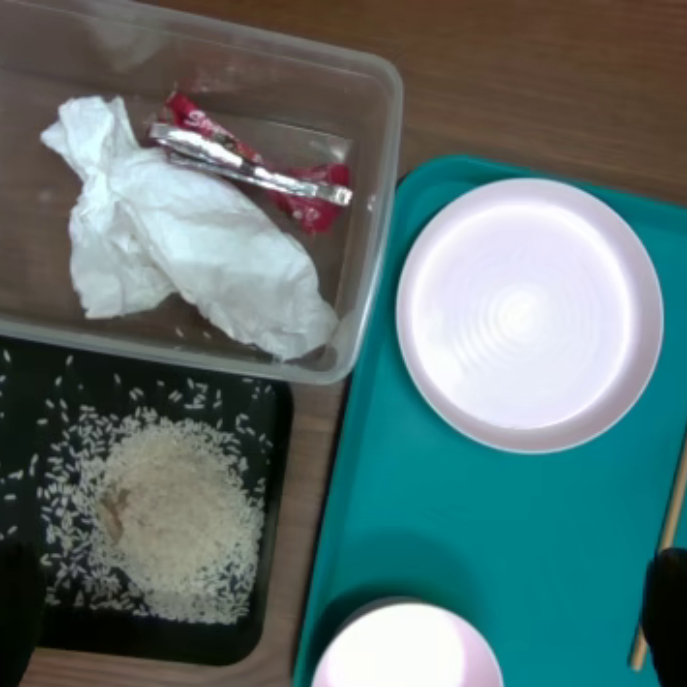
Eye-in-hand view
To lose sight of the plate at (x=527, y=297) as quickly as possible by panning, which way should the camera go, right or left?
Left.
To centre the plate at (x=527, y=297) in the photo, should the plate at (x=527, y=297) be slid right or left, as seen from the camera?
Left.
